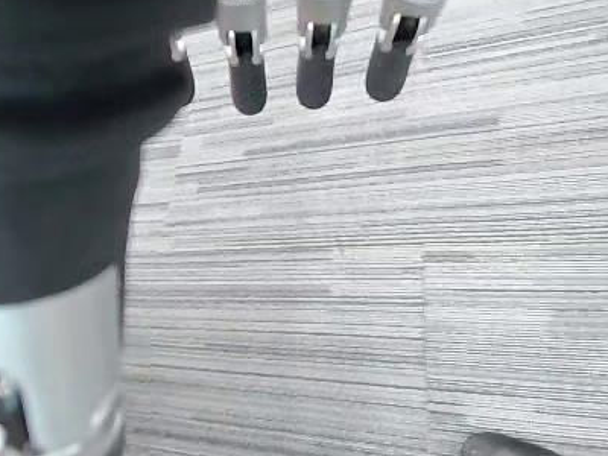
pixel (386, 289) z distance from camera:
25 inches.
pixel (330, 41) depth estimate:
6 inches.
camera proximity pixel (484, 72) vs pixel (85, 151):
Pixel (85, 151).
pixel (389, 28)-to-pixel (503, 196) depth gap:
19 inches.
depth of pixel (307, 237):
27 inches.
